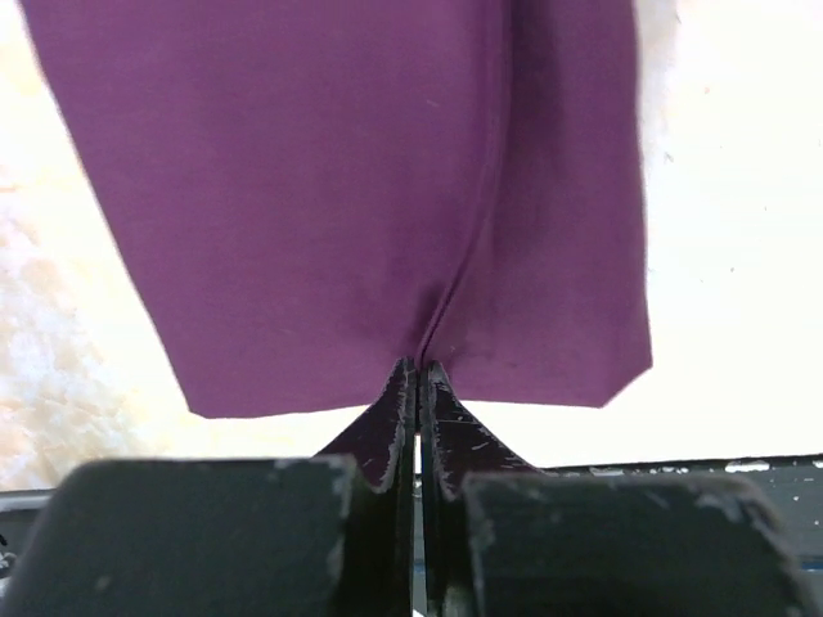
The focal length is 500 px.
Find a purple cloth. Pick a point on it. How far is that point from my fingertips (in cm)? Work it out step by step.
Where the fingertips would meet: at (421, 374), depth ≈ 14.9 cm
Purple cloth: at (343, 187), depth ≈ 17.0 cm
Forward = object depth − fingertip depth = 17.0 − 14.9 = 2.1 cm
Right of the fingertips ≈ -2.6 cm
Down from the fingertips ≈ -6.1 cm
Distance = √(forward² + right² + down²) = √(2.1² + (-2.6)² + (-6.1)²) = 7.0 cm
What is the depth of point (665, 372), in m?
0.23
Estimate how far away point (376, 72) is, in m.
0.15
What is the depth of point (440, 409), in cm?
10.3
